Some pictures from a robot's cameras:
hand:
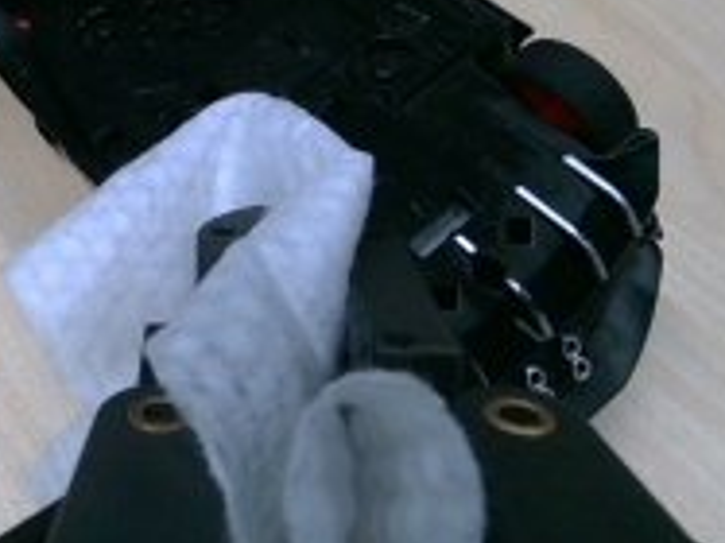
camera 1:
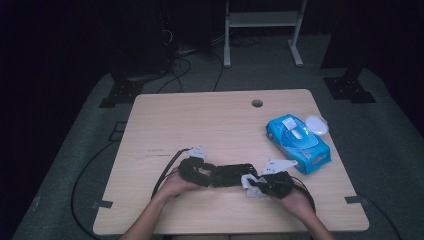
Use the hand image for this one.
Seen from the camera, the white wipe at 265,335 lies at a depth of 78 mm.
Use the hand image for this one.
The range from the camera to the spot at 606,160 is 104 mm.
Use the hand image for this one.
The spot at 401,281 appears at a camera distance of 88 mm.
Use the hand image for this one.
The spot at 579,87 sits 108 mm from the camera.
